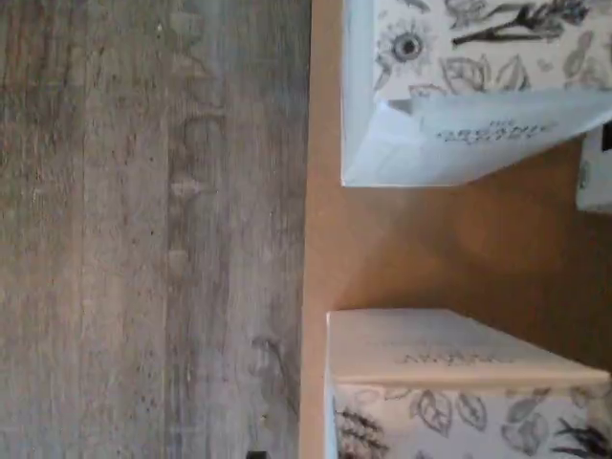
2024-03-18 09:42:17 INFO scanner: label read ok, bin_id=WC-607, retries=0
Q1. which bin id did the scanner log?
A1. the scanner logged bin id WC-607.

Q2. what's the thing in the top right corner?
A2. it's a white box with black plant drawings on it.

Q3. Is point (525, 273) more remote from the camera than point (252, 129)? Yes or no?
A3. No.

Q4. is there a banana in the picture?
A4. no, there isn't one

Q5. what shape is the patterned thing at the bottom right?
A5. it's boxy, with flat sides and straight edges.

Q6. Could you check if the grey floor seen at (143, 229) is closer to the camera than 26 inches? Yes or no?
A6. Yes.

